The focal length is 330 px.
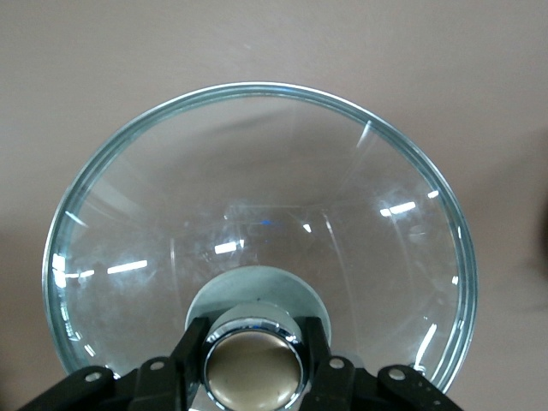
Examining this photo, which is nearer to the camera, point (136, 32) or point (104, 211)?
point (104, 211)

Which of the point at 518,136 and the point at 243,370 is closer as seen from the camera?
the point at 243,370

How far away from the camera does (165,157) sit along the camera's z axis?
0.311m

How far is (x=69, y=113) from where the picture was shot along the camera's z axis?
323 millimetres

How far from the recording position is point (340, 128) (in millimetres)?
324

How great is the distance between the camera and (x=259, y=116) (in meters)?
0.318

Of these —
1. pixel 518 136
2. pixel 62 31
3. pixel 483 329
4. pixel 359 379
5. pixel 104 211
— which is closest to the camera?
pixel 359 379

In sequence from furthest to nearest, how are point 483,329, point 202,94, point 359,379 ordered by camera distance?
point 483,329 > point 202,94 > point 359,379

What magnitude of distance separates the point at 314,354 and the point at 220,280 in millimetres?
65

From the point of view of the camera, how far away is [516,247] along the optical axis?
0.376m

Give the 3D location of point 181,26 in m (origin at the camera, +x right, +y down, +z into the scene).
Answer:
(-0.087, -0.168, 0.301)

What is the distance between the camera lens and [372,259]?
1.113 feet

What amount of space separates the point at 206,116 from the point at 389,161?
180 mm

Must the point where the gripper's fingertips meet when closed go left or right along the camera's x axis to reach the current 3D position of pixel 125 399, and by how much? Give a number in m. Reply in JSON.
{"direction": "left", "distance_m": 0.038}

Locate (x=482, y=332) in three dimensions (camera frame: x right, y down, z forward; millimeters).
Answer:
(258, 155, 412)

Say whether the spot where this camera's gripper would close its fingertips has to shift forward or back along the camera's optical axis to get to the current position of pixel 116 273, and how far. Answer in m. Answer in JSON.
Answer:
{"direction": "forward", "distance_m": 0.078}

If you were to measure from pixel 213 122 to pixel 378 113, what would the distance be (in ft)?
0.532

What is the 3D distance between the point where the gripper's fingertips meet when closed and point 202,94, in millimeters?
139

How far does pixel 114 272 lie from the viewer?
0.240 metres

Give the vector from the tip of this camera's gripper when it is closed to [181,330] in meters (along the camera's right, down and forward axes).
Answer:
(-0.067, 0.036, 0.105)

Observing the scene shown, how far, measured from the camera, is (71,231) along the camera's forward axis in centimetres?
21.8

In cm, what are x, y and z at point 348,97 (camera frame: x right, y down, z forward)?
(7.0, -10.9, 32.3)

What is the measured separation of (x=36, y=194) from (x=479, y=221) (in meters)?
0.480

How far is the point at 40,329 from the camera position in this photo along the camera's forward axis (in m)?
0.400

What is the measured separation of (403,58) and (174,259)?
0.939 ft

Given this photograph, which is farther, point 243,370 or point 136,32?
point 136,32

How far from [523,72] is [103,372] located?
0.408 metres
